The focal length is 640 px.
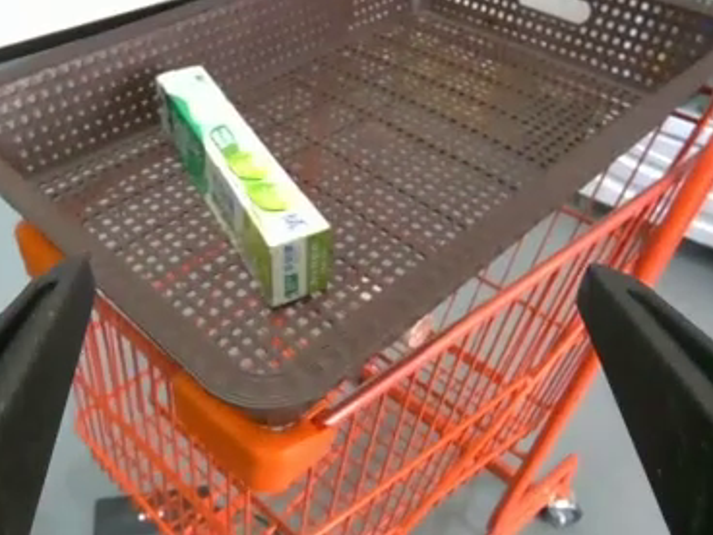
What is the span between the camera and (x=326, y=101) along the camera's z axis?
516 millimetres

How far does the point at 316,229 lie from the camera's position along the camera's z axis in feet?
1.194

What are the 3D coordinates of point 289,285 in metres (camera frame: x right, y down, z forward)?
(-0.041, 0.011, 0.375)

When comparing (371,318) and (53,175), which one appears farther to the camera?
(53,175)

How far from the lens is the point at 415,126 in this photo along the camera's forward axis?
0.497 meters

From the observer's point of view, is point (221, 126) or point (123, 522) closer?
point (221, 126)

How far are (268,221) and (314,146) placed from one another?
0.417 ft

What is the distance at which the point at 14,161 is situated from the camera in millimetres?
440

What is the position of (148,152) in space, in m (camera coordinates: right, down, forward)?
(-0.157, -0.086, 0.465)

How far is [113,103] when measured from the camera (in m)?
0.487

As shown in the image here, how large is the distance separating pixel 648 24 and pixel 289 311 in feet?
1.255

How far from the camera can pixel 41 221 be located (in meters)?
0.334

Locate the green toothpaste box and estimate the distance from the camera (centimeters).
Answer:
[243, 187], 38.4 centimeters

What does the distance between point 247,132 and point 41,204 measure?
5.50 inches

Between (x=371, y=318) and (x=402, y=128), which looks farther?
(x=402, y=128)

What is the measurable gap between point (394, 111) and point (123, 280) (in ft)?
0.940

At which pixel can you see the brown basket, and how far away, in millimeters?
[493,181], 459 millimeters

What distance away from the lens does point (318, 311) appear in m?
0.375

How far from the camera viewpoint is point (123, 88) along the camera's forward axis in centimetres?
49.0
